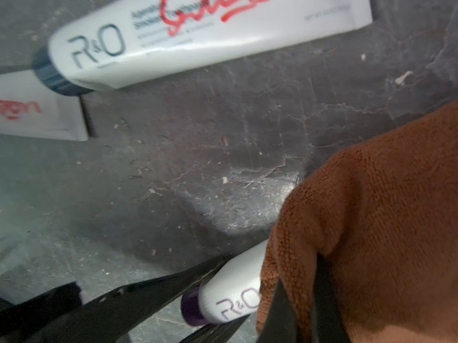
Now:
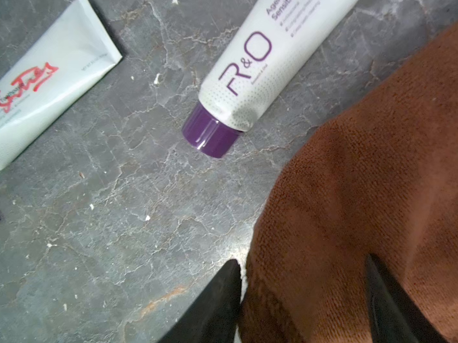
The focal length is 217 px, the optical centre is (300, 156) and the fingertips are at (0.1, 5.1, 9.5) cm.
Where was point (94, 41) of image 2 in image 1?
out of view
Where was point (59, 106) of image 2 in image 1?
[245, 53]
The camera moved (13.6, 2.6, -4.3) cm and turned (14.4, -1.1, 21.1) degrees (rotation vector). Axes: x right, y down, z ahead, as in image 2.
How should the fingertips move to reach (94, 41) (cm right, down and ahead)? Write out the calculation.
In image 1: out of view, so can't triangulate
Estimated depth: about 14.7 cm
Right of the camera: about -14.0 cm
Down from the camera: about -7.3 cm
From the fingertips = (right, down, depth) - fingertips = (-14.0, -7.3, 14.7) - (0.1, 5.1, 9.5) = (-14.1, -12.4, 5.2) cm
Would the fingertips close on that exact spot? no
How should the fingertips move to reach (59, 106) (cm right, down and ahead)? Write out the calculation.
In image 1: (245, 53)
Lens distortion: small
Without the rotation = (245, 53) rotated by (-14.4, 1.1, -21.1) degrees = (232, 136)
Disparity in x = 232 - 59 = 173 px
Pixels from centre = 232 - 300 = -68 px
Depth = (focal length * move right - pixels from centre * move ahead) / disparity = (217 * 13.6 - (-68) * (-4.3)) / 173 = (2951.2 - 292.4) / 173 = 2658.8 / 173 = 15.4 cm
Right of the camera: about -17.2 cm
Down from the camera: about -3.3 cm
From the fingertips = (right, down, depth) - fingertips = (-17.2, -3.3, 15.4) - (0.1, 5.1, 9.5) = (-17.3, -8.4, 5.9) cm
Would the fingertips close on that exact spot? no
